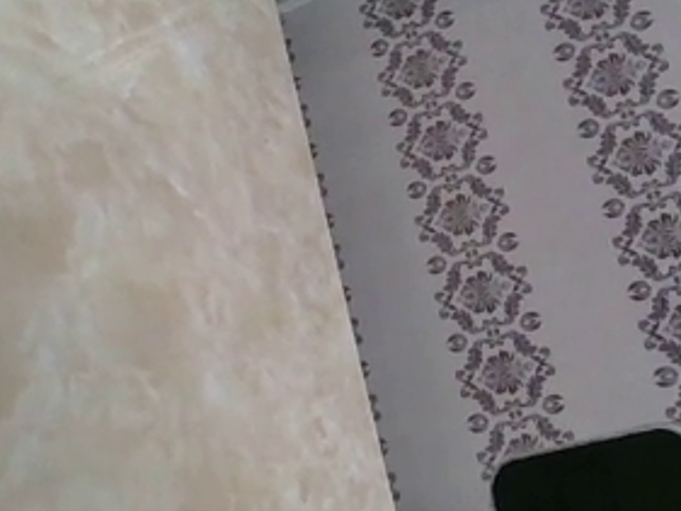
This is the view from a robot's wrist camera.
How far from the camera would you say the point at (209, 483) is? ~44.1 centimetres.
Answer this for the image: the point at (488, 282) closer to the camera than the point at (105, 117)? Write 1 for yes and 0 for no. 0
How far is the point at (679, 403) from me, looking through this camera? ~62.8 centimetres.
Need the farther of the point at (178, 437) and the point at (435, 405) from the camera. The point at (435, 405).
